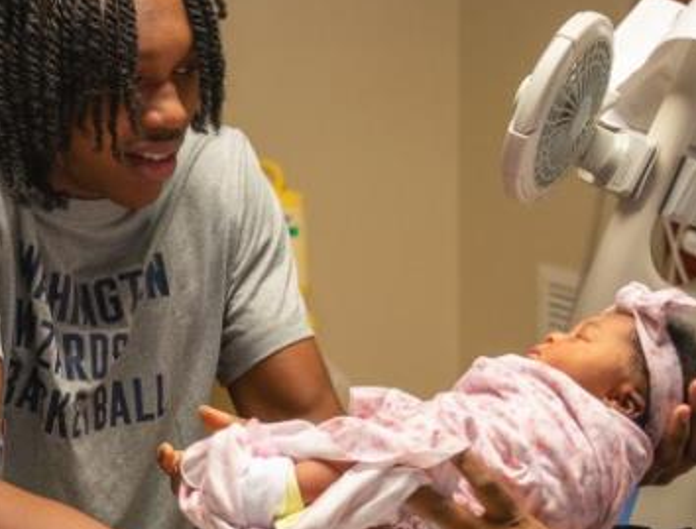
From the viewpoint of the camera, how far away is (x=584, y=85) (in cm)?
174

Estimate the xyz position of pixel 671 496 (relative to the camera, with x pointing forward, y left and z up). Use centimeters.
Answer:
(180, -38, -27)

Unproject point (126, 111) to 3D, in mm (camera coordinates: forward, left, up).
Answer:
(1401, 203, 140)

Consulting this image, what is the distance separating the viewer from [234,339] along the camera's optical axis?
1594mm

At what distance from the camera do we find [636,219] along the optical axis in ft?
6.01

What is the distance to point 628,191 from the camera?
1823 millimetres

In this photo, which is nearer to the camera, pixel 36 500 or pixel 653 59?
pixel 36 500

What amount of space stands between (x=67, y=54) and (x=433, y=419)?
48 centimetres

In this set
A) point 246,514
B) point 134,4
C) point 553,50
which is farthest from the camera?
point 553,50

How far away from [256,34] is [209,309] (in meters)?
1.65

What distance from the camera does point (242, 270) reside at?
1.59m

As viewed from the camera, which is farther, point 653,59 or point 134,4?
point 653,59

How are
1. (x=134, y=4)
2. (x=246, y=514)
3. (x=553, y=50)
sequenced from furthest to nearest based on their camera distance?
(x=553, y=50) > (x=134, y=4) > (x=246, y=514)

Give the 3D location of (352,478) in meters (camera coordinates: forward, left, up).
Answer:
(1.14, 0.00, -0.16)

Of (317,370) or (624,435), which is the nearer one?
(624,435)

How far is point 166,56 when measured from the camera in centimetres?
141

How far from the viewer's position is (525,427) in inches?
48.7

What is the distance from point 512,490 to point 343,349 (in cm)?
218

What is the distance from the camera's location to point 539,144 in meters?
1.70

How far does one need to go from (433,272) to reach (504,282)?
198 mm

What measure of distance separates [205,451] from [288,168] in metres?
2.05

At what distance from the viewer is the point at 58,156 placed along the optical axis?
1.43 meters

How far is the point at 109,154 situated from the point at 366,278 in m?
1.98
